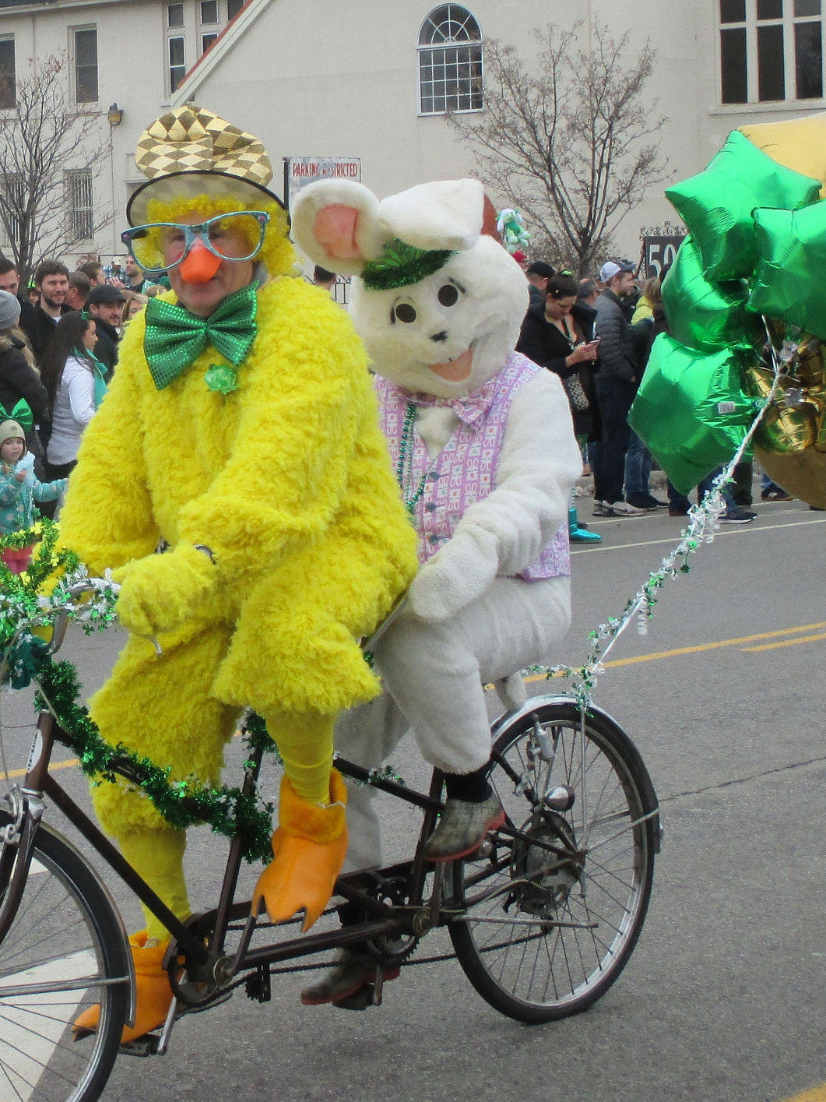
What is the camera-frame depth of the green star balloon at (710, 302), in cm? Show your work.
Edge pixels: (689, 235), (689, 346)
Real span parallel to the image plane ≈ 28.3 cm
Span in pixels = 346 − 235 = 111 px
Focal length ≈ 1700 px
Distance from the camera = focal length × real span ÷ span in pixels = 1700 × 28.3 ÷ 111 = 433.4 cm
